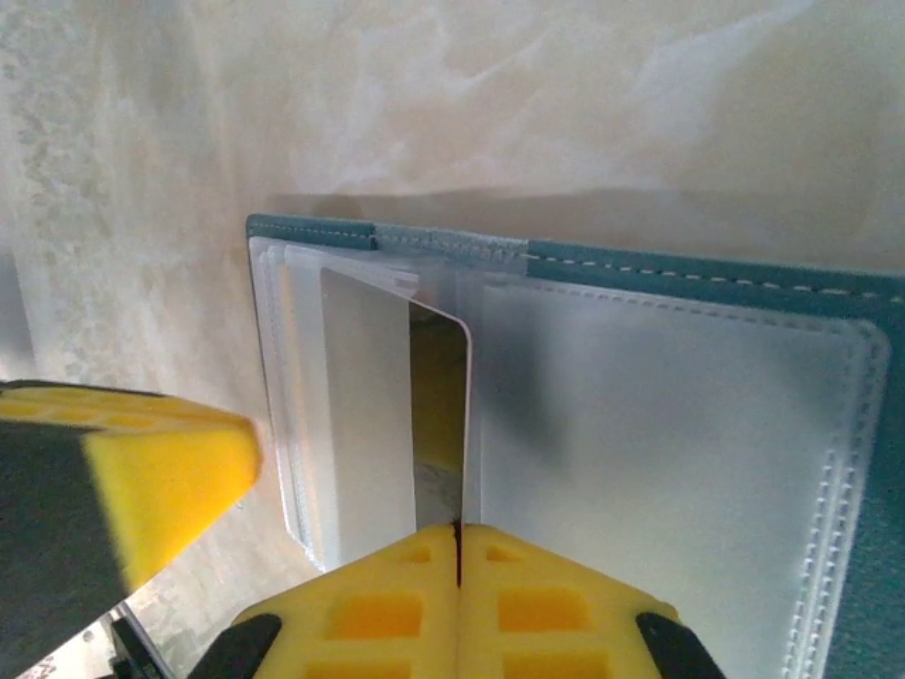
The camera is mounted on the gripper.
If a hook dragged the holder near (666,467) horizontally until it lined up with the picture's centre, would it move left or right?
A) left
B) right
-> A
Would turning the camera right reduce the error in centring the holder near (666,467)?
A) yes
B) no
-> A
